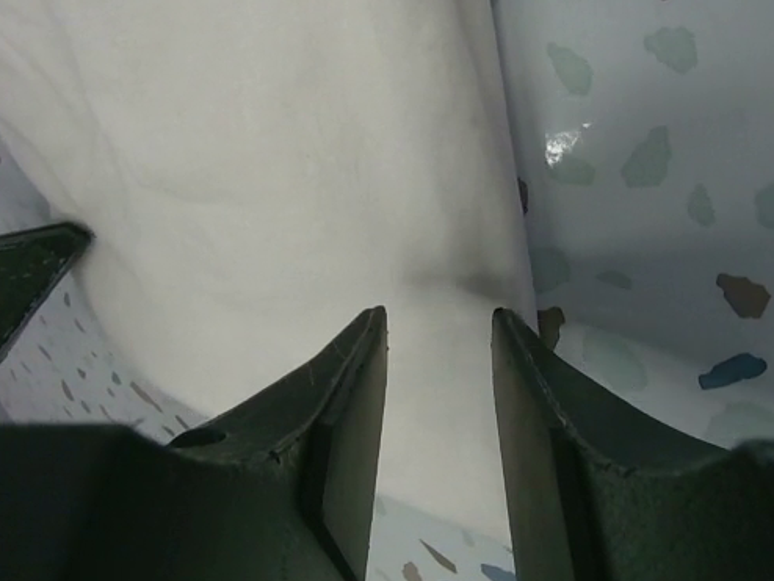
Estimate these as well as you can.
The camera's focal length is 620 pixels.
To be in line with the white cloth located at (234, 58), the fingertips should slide 5.2cm left.
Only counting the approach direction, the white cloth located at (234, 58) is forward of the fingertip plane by 5.6cm.
